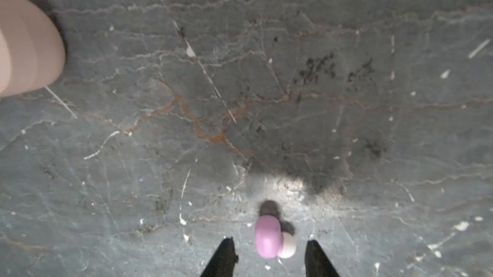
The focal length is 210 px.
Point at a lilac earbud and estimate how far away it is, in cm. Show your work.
Position in the image: (268, 227)
Endpoints: (254, 236), (282, 236)
Size in the image = 282 - 254 = 28 px
Real size ≈ 1.5 cm
Distance = focal length · real size / size in the image = 210 · 1.5 / 28 = 11.2 cm
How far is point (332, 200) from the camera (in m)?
0.110
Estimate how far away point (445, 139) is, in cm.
9.2
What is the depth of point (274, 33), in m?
0.086
